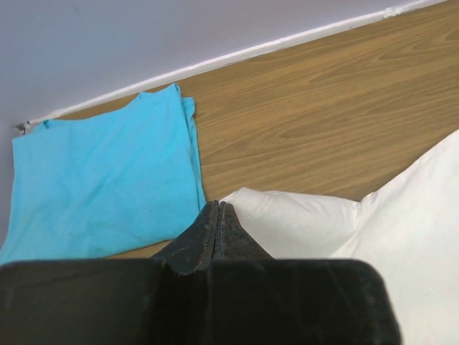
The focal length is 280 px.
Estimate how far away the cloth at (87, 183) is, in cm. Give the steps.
Real span ≈ 24.9 cm
Edge pixels: (12, 203), (198, 155)
Apparent span = √((198 - 12)² + (203 - 155)²) = 192 px
Depth = focal length × real span / apparent span = 280 × 24.9 / 192 = 36.3 cm
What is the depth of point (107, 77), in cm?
41.9
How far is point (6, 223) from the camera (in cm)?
38.1
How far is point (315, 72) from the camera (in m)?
0.384
